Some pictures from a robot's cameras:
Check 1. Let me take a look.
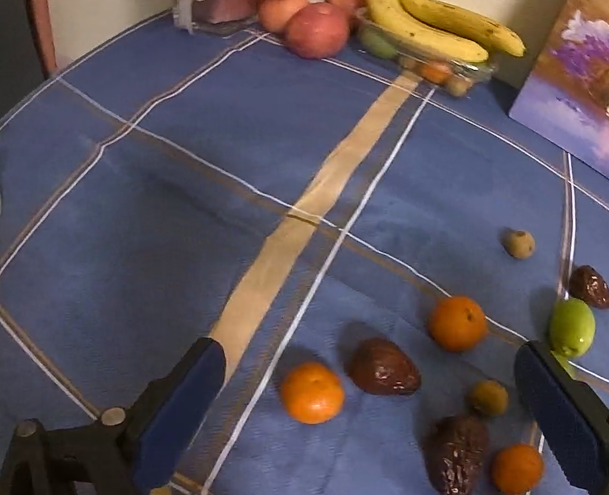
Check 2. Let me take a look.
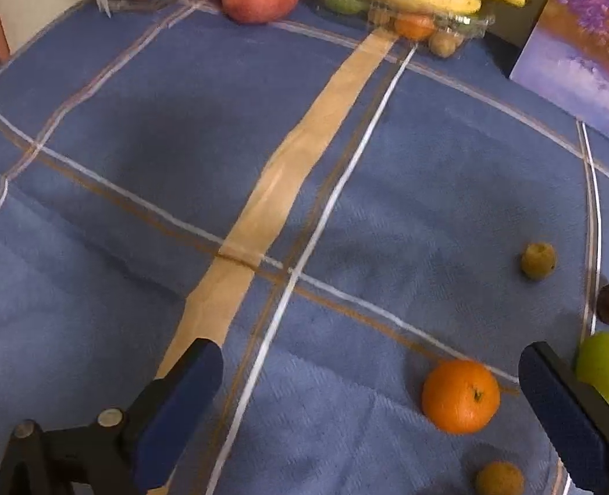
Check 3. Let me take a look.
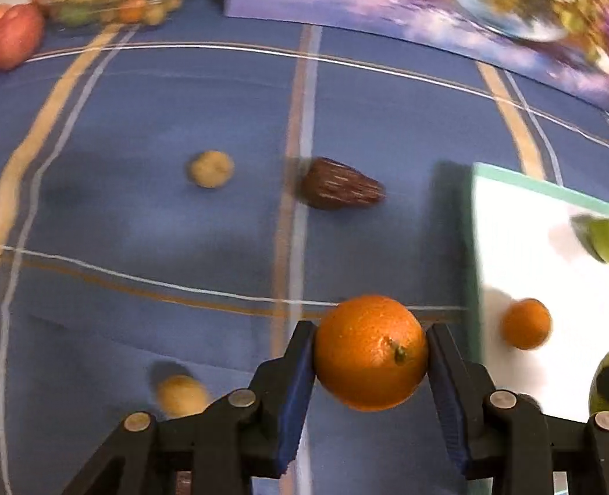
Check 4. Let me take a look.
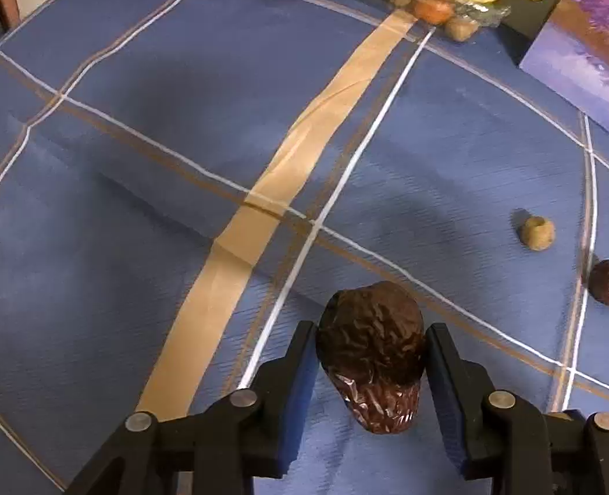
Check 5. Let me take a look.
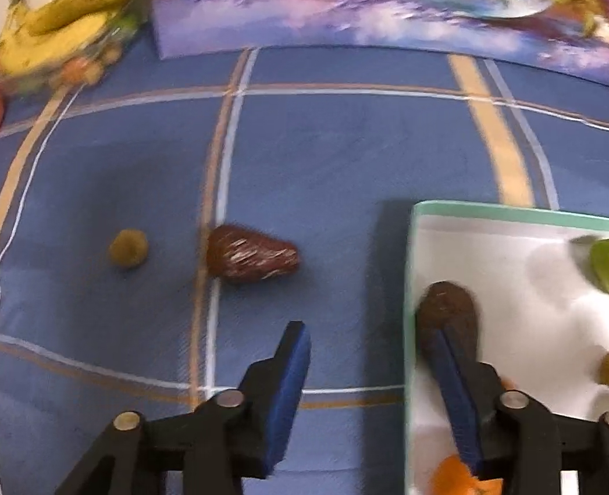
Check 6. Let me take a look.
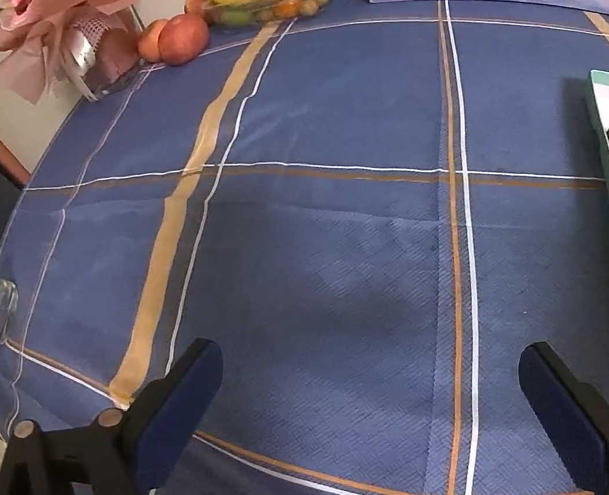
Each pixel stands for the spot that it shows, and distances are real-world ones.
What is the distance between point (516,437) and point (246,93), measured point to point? 0.371 metres
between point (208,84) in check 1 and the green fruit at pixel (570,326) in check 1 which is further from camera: point (208,84) in check 1
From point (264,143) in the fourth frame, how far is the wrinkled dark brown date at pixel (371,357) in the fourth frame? 0.160 metres
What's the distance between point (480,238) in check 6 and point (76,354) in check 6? 0.340 metres
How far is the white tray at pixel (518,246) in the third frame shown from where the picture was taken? 0.237 metres
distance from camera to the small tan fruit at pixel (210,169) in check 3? 0.220 metres
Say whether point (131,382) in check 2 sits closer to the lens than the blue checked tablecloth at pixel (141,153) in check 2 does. yes
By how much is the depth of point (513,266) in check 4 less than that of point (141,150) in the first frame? 0.085 metres
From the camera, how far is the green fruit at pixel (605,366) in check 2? 0.143 metres
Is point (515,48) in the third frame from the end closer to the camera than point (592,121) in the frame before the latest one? no
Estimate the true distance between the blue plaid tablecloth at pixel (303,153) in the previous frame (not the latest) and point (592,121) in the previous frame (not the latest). 0.298 metres
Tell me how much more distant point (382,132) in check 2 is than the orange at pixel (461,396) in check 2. 0.097 metres
